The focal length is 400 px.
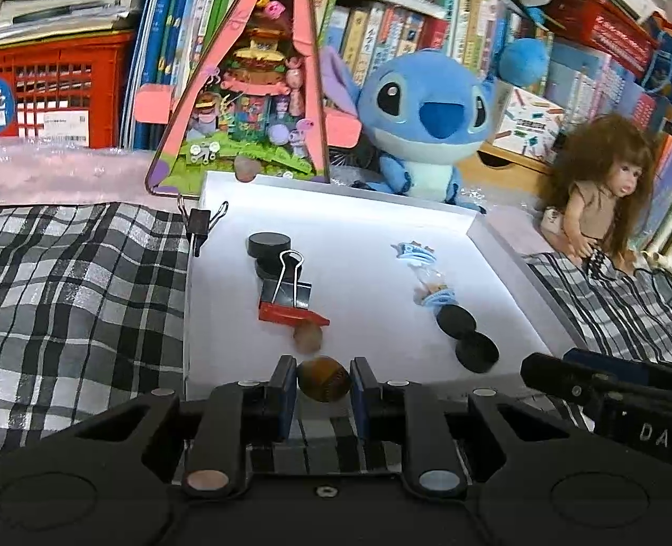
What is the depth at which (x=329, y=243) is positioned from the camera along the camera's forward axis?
34.1 centimetres

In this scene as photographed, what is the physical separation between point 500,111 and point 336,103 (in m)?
0.265

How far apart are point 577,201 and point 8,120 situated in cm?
76.4

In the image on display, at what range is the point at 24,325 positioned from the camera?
0.595ft

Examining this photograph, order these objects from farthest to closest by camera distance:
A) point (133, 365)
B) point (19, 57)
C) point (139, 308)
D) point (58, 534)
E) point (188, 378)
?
point (19, 57) > point (139, 308) > point (133, 365) > point (188, 378) > point (58, 534)

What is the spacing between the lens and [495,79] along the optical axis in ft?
1.645

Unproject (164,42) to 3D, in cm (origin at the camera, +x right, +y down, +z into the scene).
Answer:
(-18.3, -25.0, 34.4)

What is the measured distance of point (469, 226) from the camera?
1.424 ft

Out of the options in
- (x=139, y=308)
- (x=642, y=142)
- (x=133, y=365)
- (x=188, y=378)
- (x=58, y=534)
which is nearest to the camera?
(x=58, y=534)

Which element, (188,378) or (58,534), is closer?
(58,534)

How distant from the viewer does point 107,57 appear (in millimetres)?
312

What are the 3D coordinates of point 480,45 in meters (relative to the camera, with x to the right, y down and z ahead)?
(0.211, -0.329, 0.477)

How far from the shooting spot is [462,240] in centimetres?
42.2

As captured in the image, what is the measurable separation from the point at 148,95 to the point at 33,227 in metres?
0.167

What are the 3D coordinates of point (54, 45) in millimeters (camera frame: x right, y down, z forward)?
(-287, -234, 277)

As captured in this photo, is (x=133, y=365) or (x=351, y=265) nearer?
(x=133, y=365)

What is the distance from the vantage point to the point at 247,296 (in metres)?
0.263

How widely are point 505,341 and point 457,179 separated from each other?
0.668 feet

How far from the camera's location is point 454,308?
0.310m

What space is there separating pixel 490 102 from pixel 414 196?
15.4 cm

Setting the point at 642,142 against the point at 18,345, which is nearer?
the point at 18,345

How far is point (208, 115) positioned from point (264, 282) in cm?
18.0

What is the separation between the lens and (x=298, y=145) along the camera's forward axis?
1.176 feet
